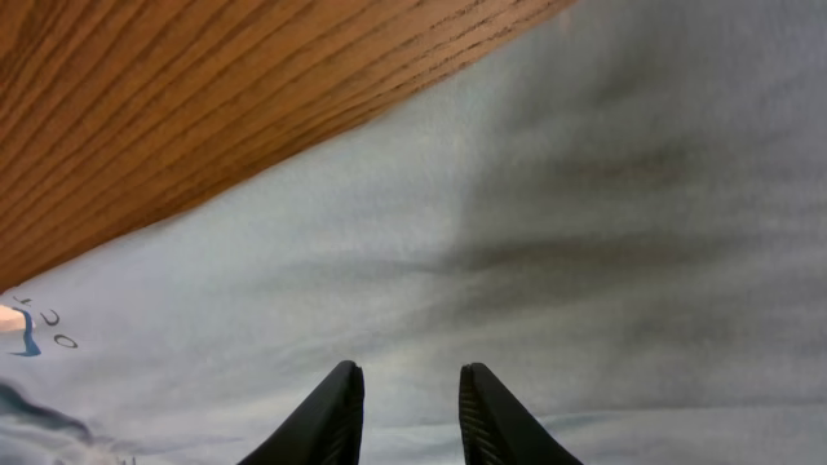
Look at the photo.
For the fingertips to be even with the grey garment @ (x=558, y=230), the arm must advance 6.4 centimetres.
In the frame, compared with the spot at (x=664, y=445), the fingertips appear higher.
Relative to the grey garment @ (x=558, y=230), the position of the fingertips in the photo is lower.
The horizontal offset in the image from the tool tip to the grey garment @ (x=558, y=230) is 5.3 centimetres to the right.
